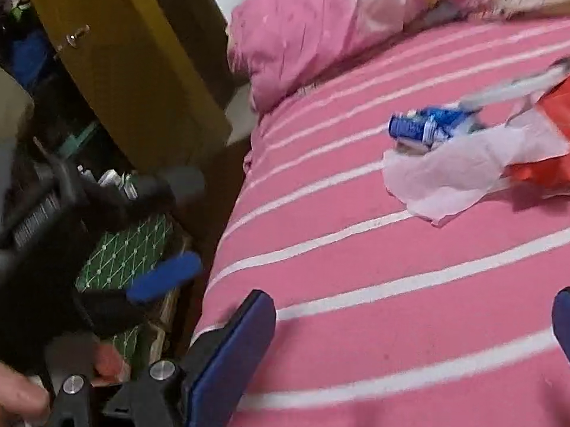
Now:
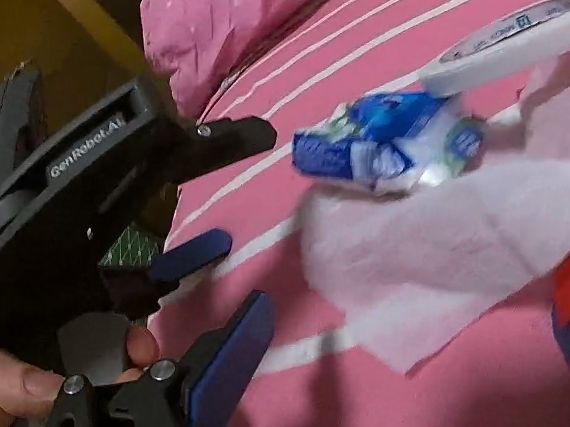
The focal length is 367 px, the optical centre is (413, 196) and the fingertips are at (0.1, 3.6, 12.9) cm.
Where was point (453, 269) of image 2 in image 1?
[468, 172]
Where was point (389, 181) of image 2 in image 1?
[439, 142]
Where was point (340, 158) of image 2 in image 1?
[418, 129]
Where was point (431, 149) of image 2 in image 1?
[461, 132]
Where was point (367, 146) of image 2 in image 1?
[432, 125]
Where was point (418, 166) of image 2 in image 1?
[454, 137]
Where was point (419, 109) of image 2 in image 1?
[457, 115]
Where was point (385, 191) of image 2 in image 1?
[435, 147]
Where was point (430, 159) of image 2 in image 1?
[460, 135]
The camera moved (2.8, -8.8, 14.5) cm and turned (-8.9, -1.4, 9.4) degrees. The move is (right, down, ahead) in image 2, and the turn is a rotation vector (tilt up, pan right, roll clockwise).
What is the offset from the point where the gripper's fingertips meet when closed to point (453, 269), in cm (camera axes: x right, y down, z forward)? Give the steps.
Match in image 1: (468, 172)
Lens distortion: small
Corrected for the turn = (468, 172) rotated by (8.9, 1.4, -9.4) degrees = (469, 104)
Parallax in y = 104 - 269 = -165 px
Pixels from centre = 104 - 196 = -92 px
Depth = (focal length * move down - pixels from centre * move ahead) / parallax = (367 * (-8.8) - (-92) * 14.5) / (-165) = (-3229.6 - (-1334)) / (-165) = -1895.6 / (-165) = 11.5 cm
Right of the camera = (x - centre x) * depth / focal length = (453 - 413) * 11.5 / 367 = 1.3 cm
Down from the camera = (y - centre y) * depth / focal length = (269 - 196) * 11.5 / 367 = 2.3 cm
Offset = (right, down, depth) - fingertips = (1.3, 2.3, 11.5) - (0.1, 3.6, 12.9) = (1.2, -1.3, -1.4) cm
Between the fingers? maybe
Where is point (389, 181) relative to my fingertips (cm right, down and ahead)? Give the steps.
Match in image 1: (439, 142)
Lens distortion: small
Corrected for the turn = (439, 142) rotated by (8.9, 1.4, -9.4) degrees = (435, 78)
Parallax in y = 78 - 181 = -103 px
Pixels from centre = 78 - 196 = -118 px
Depth = (focal length * move down - pixels from centre * move ahead) / parallax = (367 * (-8.8) - (-118) * 14.5) / (-103) = (-3229.6 - (-1711)) / (-103) = -1518.6 / (-103) = 14.7 cm
Right of the camera = (x - centre x) * depth / focal length = (389 - 413) * 14.7 / 367 = -1.0 cm
Down from the camera = (y - centre y) * depth / focal length = (181 - 196) * 14.7 / 367 = -0.6 cm
Offset = (right, down, depth) - fingertips = (-1.0, -0.6, 14.7) - (0.1, 3.6, 12.9) = (-1.1, -4.2, 1.8) cm
Between the fingers? no
